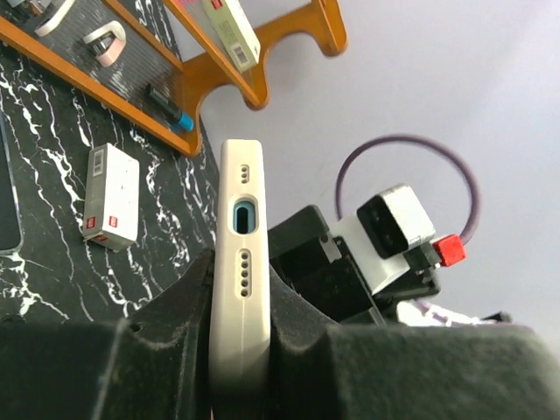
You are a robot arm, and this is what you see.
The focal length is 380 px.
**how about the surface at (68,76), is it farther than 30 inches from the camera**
No

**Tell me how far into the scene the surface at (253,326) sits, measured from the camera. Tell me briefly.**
Its depth is about 3.0 inches.

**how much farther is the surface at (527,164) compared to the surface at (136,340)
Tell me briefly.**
Approximately 25.1 inches.

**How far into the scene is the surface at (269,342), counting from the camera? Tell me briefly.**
Maybe 2.5 inches.

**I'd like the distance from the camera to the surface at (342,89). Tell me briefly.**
About 28.2 inches.

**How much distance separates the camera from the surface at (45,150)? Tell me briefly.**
Roughly 14.9 inches.

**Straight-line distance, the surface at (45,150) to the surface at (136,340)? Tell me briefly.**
Best guess: 16.5 inches.

